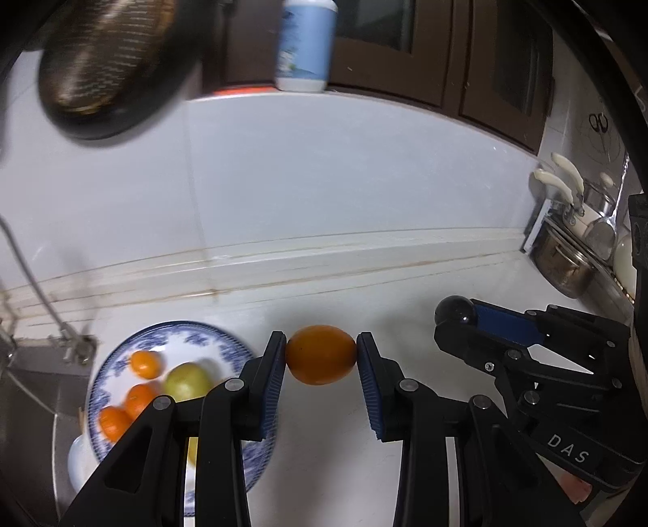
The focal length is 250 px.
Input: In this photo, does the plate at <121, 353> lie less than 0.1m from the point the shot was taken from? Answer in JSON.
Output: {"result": false}
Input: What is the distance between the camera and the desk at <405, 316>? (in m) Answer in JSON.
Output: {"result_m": 0.318}
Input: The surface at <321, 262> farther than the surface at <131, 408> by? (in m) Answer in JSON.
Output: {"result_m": 0.189}
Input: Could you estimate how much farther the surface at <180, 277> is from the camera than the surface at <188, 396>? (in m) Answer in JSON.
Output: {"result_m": 0.119}
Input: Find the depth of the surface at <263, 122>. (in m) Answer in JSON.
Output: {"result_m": 0.217}
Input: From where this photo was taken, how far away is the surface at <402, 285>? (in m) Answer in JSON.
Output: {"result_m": 0.367}
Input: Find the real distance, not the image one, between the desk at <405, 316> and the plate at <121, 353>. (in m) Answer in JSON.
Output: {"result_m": 0.366}
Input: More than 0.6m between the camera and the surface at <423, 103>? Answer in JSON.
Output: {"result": false}
